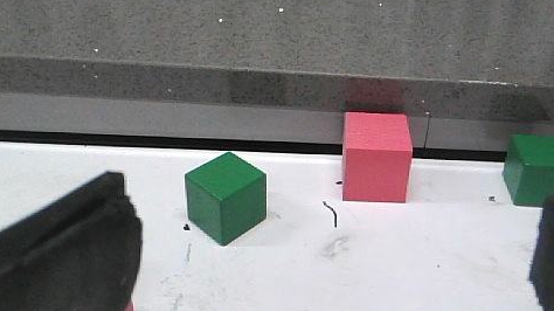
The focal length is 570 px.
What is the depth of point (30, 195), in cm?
50.5
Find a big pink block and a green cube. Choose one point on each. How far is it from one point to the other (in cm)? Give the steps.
Big pink block: pixel (376, 147), depth: about 49.9 cm
Green cube: pixel (226, 188), depth: about 45.7 cm
Offset across the image: about 12.5 cm
Depth offset = 49.9 - 45.7 = 4.2 cm
Total distance = sqrt(offset across the image^2 + depth offset^2) = sqrt(12.5^2 + 4.2^2) = 13.2 cm
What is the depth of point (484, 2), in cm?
73.4
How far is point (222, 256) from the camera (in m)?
0.46
